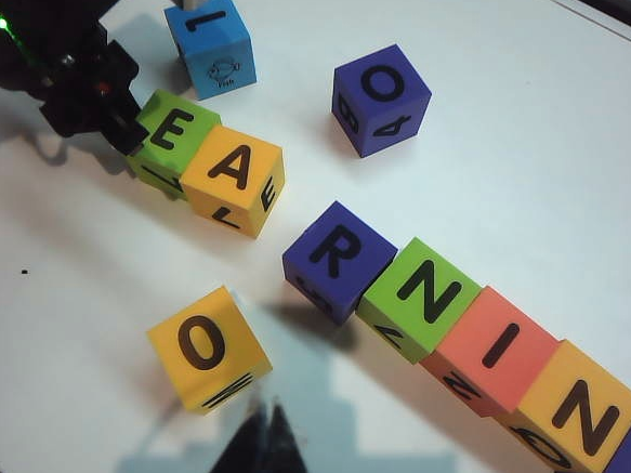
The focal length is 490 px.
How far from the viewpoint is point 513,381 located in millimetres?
252

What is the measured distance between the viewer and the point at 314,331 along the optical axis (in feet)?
1.083

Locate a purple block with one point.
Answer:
(381, 96)

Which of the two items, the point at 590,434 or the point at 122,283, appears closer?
the point at 590,434

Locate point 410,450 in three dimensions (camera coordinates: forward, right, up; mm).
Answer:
(306, 58, -131)

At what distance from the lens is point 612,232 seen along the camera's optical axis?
0.361 metres

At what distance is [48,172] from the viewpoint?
0.369 m

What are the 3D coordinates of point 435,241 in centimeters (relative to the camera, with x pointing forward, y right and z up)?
(35.5, 8.7, -0.4)

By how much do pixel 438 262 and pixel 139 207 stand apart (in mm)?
217

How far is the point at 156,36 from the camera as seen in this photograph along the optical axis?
0.417 meters

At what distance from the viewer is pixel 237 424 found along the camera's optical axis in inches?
12.15

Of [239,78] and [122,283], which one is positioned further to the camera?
[239,78]

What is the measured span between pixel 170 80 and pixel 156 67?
1.8cm

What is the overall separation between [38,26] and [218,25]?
0.500 ft

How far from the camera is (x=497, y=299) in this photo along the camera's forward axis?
269 mm

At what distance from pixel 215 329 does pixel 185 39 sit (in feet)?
0.698

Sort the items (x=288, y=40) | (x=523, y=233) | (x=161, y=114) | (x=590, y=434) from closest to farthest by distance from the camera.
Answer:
1. (x=590, y=434)
2. (x=161, y=114)
3. (x=523, y=233)
4. (x=288, y=40)

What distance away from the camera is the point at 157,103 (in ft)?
1.090
